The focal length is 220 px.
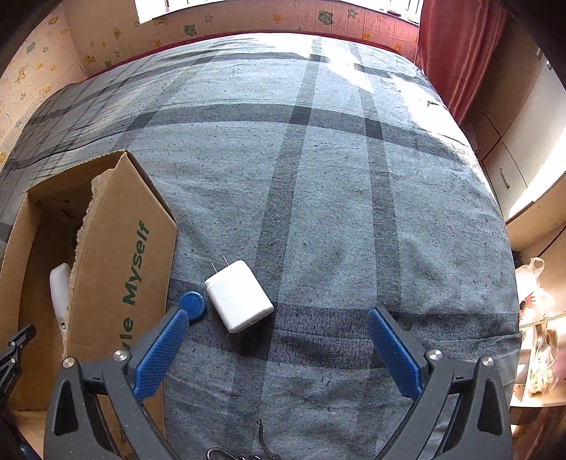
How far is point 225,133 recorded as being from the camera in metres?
0.277

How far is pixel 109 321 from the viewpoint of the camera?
0.102 meters

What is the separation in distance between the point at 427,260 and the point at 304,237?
0.444 ft

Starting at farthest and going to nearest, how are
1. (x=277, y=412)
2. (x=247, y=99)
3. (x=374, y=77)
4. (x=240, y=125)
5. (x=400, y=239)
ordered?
(x=374, y=77), (x=247, y=99), (x=240, y=125), (x=400, y=239), (x=277, y=412)

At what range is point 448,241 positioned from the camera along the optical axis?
0.660ft

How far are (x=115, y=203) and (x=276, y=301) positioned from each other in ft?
0.493

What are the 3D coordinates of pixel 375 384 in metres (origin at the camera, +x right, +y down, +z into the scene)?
(0.085, 0.123, 0.149)

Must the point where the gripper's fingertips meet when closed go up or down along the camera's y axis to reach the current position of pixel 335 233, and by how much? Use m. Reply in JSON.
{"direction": "up", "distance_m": 0.048}

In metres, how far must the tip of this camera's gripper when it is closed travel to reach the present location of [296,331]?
0.059

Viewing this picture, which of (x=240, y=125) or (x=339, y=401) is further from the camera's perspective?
(x=240, y=125)

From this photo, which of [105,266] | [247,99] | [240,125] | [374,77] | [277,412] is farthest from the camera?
[374,77]

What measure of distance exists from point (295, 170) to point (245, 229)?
9.5 centimetres

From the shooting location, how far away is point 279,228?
0.704 feet

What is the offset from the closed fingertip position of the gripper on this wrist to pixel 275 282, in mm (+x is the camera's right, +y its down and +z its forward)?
(-4, -4, 64)

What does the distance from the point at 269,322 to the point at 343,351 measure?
70 millimetres

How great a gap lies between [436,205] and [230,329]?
0.896 feet

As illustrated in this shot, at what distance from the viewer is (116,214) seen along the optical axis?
0.115 metres

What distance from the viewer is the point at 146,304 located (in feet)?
0.492

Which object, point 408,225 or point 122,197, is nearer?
point 122,197

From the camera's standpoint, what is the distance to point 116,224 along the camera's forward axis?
11.6 centimetres

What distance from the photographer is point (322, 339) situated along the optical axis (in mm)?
169

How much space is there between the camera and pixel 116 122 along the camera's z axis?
0.326m

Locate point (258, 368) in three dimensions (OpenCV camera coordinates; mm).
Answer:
(-17, 103, 161)

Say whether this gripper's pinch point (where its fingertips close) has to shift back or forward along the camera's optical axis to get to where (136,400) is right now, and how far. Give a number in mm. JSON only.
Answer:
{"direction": "back", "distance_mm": 85}

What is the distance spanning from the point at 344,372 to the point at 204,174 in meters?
0.260

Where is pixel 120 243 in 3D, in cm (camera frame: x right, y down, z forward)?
(-10.9, -0.1, 12.1)

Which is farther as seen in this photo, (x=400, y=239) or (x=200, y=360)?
(x=400, y=239)
